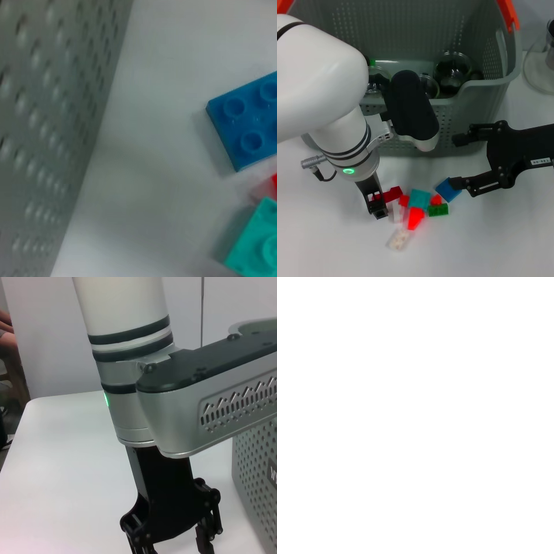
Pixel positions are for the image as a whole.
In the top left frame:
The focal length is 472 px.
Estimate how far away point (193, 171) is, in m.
0.198
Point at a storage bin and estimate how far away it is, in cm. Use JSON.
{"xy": [2, 140], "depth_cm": 9.4}
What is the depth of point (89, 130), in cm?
17.1
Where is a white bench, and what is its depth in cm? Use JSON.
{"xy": [149, 219], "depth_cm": 19.7}
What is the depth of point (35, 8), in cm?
9.2
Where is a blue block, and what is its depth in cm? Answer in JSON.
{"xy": [258, 119], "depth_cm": 19.0}
